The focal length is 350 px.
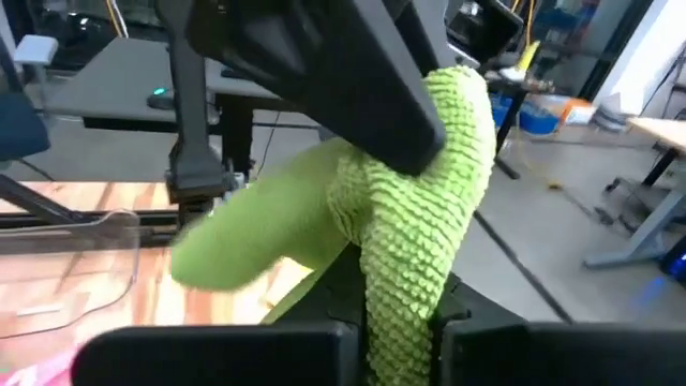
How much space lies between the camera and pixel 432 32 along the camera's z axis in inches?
3.45

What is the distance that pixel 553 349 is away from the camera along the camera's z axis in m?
0.035

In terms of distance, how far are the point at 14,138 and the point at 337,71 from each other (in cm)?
175.7

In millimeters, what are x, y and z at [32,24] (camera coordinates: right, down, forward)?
(-2418, -1294, 2644)

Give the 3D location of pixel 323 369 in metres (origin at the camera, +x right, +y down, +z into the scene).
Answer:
(-0.003, 0.018, 0.036)

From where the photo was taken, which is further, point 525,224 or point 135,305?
point 525,224

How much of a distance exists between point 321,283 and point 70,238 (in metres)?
0.636

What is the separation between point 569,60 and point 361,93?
5.287 metres

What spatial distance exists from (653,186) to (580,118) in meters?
1.406

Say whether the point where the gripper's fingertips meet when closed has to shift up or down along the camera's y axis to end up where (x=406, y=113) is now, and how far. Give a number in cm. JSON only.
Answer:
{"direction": "up", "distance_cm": 3.5}

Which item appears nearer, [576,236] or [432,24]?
[432,24]

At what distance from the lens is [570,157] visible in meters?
3.834

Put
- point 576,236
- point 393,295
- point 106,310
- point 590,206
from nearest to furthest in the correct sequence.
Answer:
point 393,295 < point 106,310 < point 576,236 < point 590,206

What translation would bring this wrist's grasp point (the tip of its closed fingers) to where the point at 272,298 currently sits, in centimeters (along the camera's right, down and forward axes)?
(-12.9, 14.3, 42.8)

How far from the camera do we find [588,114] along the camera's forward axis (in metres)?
4.402

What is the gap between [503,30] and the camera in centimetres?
17.5

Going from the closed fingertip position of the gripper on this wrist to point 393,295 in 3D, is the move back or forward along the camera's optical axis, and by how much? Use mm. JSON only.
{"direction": "back", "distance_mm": 39}

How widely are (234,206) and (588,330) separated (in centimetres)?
9.3

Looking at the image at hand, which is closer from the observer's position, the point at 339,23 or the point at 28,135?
the point at 339,23

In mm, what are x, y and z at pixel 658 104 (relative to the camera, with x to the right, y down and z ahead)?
(3766, -1091, 4221)

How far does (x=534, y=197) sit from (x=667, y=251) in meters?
0.929

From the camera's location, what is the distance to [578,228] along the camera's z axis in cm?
266.4

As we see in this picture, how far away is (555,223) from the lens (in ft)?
8.767

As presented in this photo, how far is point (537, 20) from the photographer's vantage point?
3.888 m

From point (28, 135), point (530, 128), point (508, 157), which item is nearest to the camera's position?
point (28, 135)

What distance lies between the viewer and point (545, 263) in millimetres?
2222

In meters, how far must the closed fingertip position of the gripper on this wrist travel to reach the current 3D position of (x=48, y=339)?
0.515
